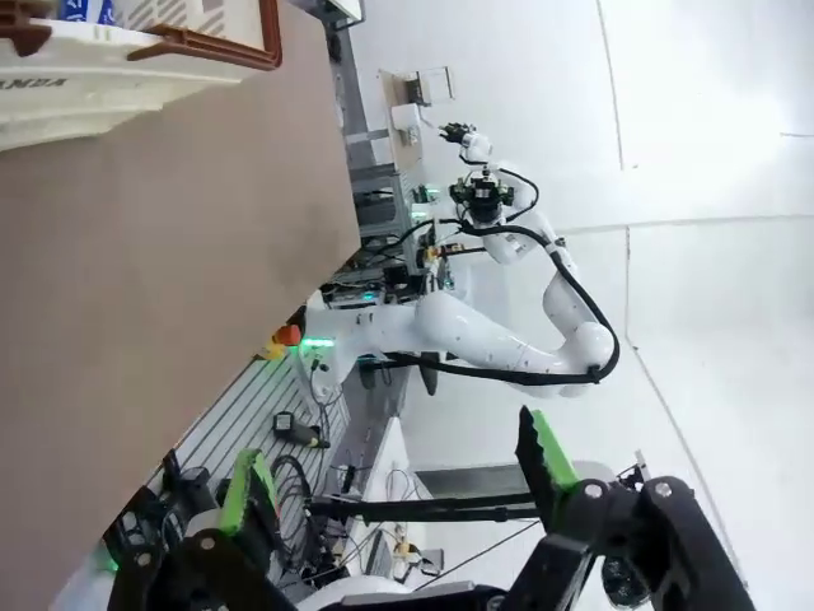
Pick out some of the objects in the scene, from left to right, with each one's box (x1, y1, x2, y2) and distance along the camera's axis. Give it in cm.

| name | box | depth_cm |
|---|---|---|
| white plastic basket | [0, 19, 256, 150] | 18.5 |
| red emergency stop button | [272, 325, 301, 346] | 85.3 |

